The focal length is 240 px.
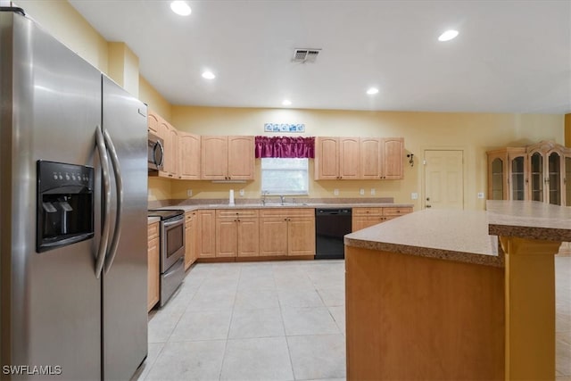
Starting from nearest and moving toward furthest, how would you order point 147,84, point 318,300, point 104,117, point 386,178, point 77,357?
1. point 77,357
2. point 104,117
3. point 318,300
4. point 147,84
5. point 386,178

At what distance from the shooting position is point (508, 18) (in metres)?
2.24

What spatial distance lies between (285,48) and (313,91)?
1.24 metres

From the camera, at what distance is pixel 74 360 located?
3.36ft

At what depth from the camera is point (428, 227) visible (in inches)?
58.7

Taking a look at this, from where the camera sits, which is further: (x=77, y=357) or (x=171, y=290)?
(x=171, y=290)

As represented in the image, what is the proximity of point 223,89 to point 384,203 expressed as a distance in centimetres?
348

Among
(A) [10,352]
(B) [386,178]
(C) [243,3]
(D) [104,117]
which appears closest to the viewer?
(A) [10,352]

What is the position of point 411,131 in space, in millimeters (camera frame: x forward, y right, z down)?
(4883, 2555, -1192)

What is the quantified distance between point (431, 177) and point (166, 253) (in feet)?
16.1

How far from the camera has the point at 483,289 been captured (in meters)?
0.92

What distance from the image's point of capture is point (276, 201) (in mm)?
4699

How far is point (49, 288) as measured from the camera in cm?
90

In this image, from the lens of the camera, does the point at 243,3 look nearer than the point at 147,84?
Yes

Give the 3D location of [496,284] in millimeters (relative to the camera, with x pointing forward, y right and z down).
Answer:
(897, 784, 348)

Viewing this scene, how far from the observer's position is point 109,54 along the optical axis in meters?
2.61

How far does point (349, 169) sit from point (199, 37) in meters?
3.13

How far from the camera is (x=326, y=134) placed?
15.7ft

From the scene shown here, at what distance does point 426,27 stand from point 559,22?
1251 mm

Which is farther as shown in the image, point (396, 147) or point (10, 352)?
point (396, 147)

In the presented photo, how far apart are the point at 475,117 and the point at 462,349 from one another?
18.2 feet

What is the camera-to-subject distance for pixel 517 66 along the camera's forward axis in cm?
312

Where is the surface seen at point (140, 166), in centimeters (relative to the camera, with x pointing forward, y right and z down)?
(159, -95, -16)
